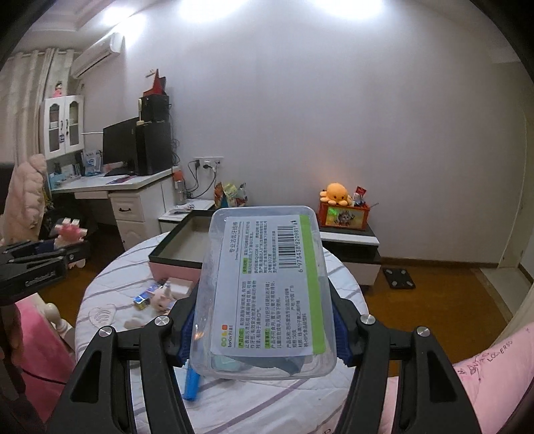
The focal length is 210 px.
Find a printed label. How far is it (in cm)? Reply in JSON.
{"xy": [267, 294], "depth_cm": 8.6}
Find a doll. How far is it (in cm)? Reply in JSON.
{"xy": [164, 296], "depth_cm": 28.8}
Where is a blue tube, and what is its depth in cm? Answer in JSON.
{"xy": [192, 383], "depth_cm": 18.0}
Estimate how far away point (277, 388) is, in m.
0.192
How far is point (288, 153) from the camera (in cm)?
135.2
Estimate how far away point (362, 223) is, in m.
1.252
